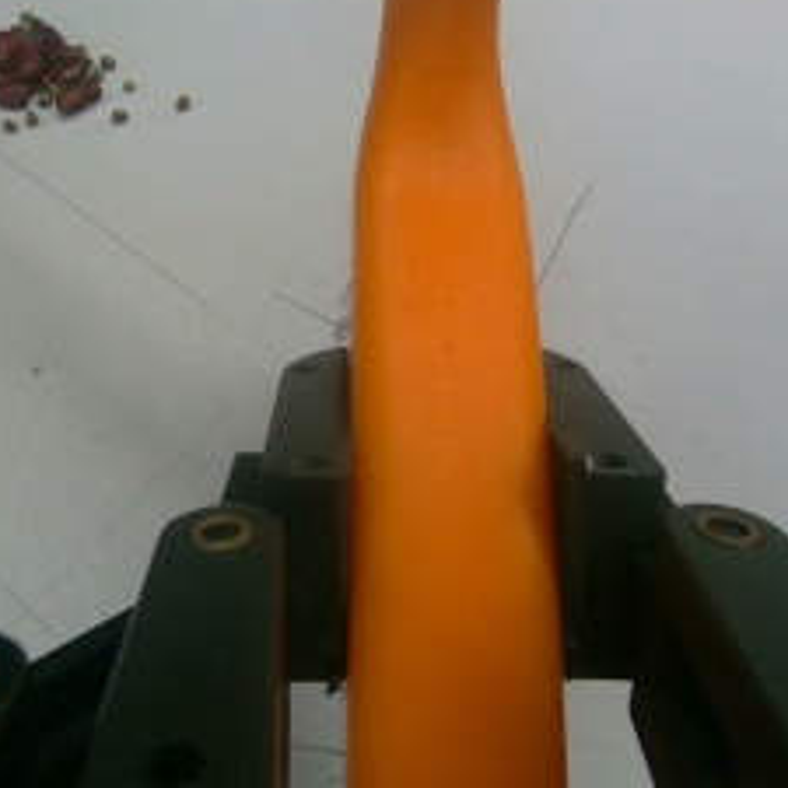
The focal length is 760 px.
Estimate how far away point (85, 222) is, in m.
0.244
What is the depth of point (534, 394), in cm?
8.9
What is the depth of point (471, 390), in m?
0.088
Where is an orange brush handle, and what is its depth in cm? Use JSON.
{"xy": [457, 632], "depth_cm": 7.7}
